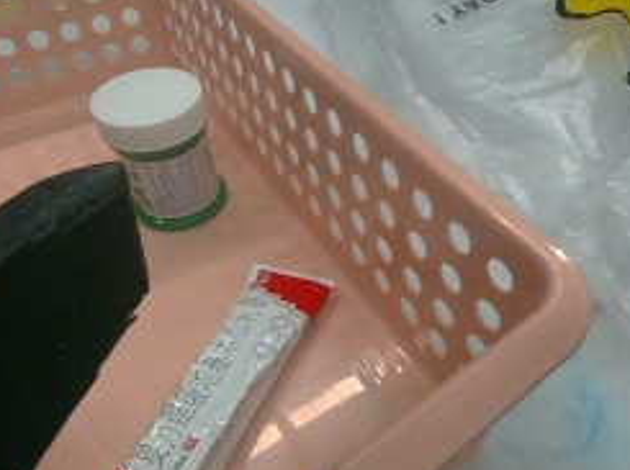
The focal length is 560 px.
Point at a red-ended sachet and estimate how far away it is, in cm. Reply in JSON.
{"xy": [217, 404], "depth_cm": 16.7}
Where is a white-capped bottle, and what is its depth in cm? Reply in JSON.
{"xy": [158, 147], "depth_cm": 20.5}
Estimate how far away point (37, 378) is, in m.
0.063
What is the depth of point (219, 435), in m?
0.160
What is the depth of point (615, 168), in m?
0.268
